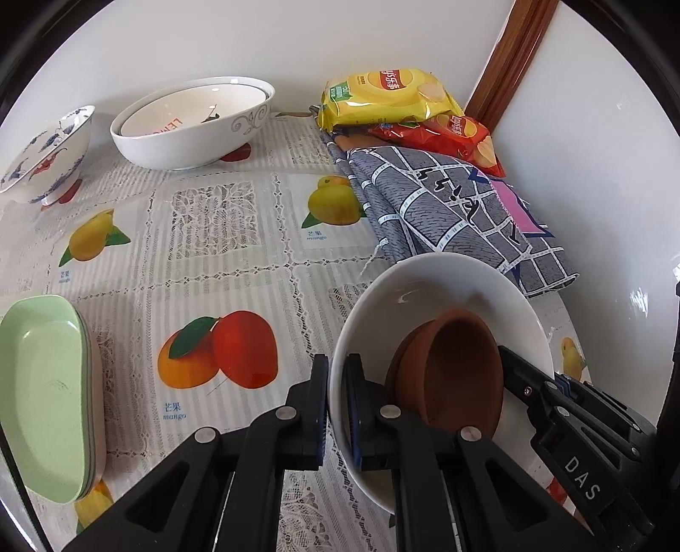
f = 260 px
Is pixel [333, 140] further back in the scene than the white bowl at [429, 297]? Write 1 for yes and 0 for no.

1

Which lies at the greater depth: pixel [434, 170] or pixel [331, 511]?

pixel [434, 170]

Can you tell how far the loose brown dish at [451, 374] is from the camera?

0.124 m

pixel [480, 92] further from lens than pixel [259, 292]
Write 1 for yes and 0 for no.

1

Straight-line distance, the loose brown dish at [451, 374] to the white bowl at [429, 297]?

0.042 m

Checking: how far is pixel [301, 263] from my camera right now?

0.199 m

